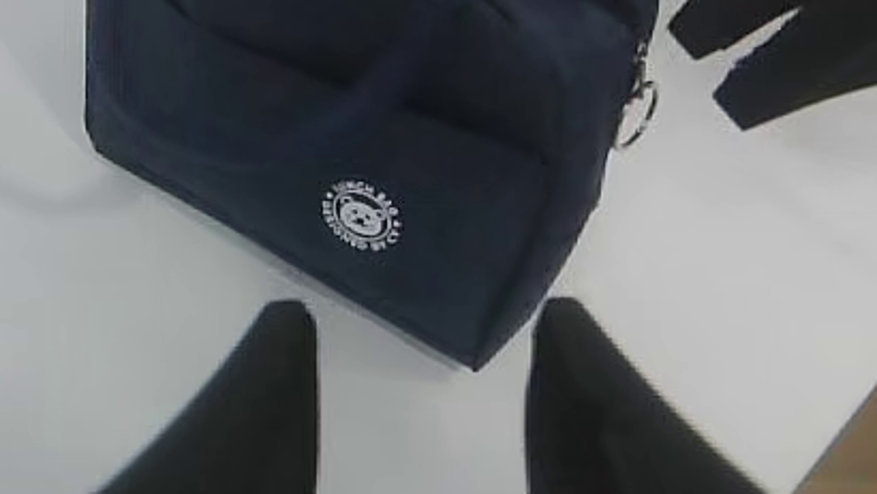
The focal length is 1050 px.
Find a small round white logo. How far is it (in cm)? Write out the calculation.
Position in the image: (358, 212)
Opposite edges: (332, 187), (390, 244)
Apparent span = √((390 - 332)² + (244 - 187)²) = 81 px
Actual span ≈ 3.1 cm
Distance = focal length · actual span / apparent span = 1050 · 3.1 / 81 = 40.2 cm
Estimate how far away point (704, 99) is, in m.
0.566
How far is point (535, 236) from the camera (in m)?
0.359
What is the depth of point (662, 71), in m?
0.576
